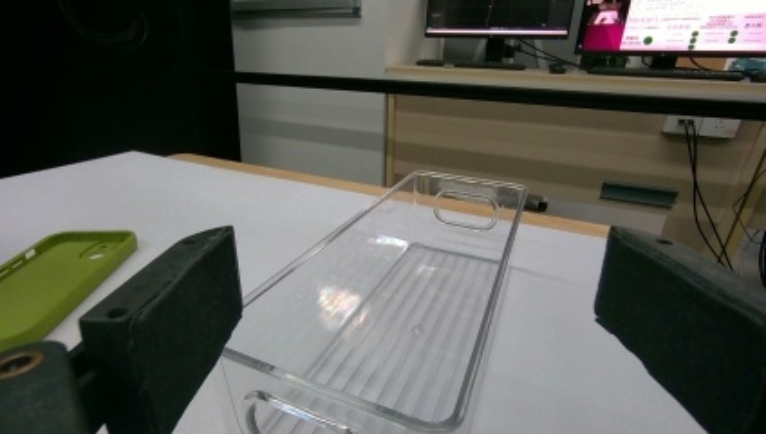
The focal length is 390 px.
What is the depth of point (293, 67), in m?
1.616
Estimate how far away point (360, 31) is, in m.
1.452
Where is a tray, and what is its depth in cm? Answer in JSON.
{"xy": [354, 353], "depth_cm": 24.1}
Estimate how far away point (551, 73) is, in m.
1.372
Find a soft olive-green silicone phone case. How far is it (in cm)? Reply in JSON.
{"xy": [55, 273], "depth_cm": 30.8}
